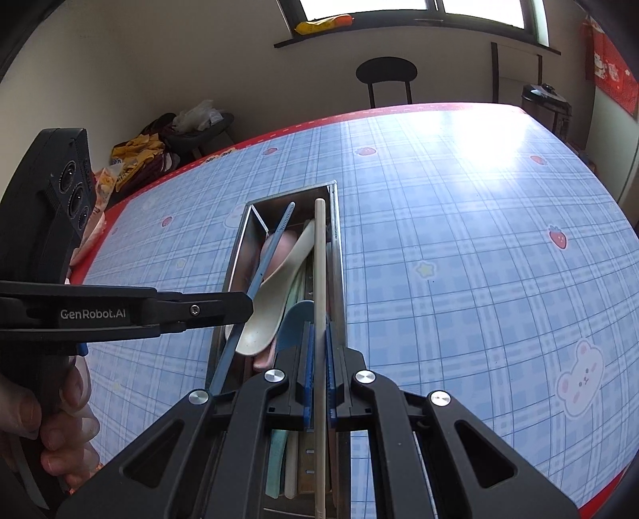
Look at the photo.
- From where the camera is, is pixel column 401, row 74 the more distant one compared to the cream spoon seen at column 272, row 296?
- yep
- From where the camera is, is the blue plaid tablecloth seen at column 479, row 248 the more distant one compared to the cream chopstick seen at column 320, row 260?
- yep
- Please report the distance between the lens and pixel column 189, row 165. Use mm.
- Roughly 522 mm from the viewpoint.
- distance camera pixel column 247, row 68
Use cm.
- It's roughly 83.5 cm from the lens.
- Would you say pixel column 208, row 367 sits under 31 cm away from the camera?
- yep
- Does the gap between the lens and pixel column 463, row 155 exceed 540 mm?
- nope
